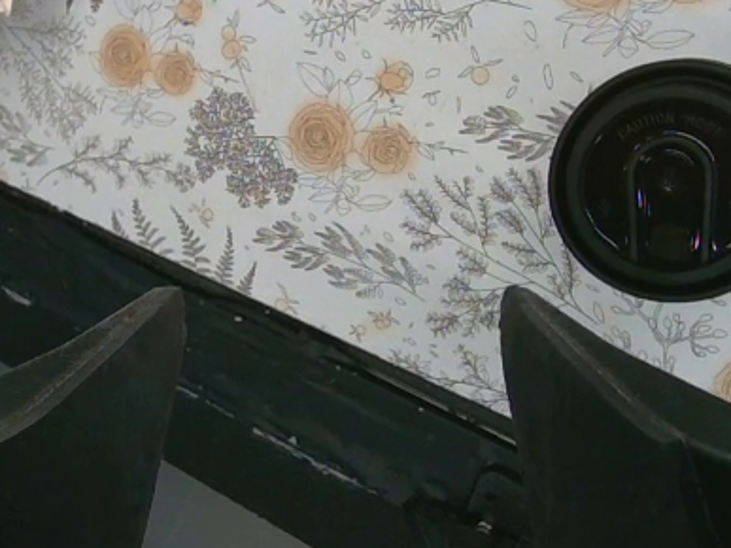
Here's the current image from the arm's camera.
**Which image half, right or left, should the arm drop a lid in so it shares a side with the lid seen at (679,182)?
1) right
2) left**
1)

**Should a hand pushing the lid seen at (679,182) toward the gripper rest on its right side, camera's view?
1) no
2) yes**
2)

